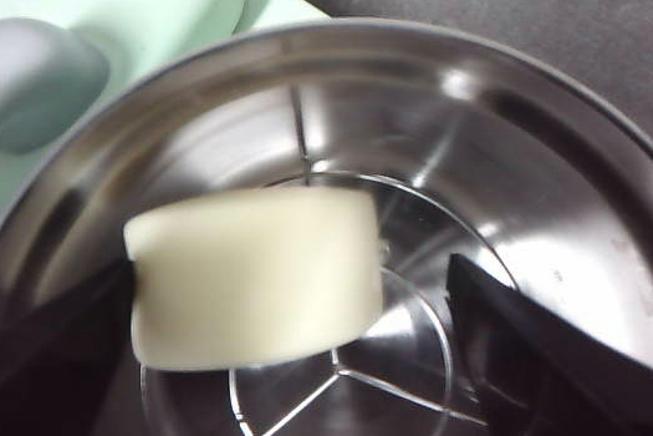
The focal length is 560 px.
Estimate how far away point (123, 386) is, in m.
0.148
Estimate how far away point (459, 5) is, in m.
0.263
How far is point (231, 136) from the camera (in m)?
0.128
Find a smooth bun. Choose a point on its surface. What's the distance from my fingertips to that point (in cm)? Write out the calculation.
Where the fingertips would meet: at (294, 275), depth ≈ 12.3 cm
Smooth bun: at (256, 293), depth ≈ 11.6 cm
Ahead = object depth − fingertip depth = 11.6 − 12.3 = -0.7 cm
Right of the fingertips ≈ -0.8 cm
Down from the fingertips ≈ 0.2 cm
Straight-line distance = √(ahead² + right² + down²) = √((-0.7)² + (-0.8)² + 0.2²) = 1.1 cm
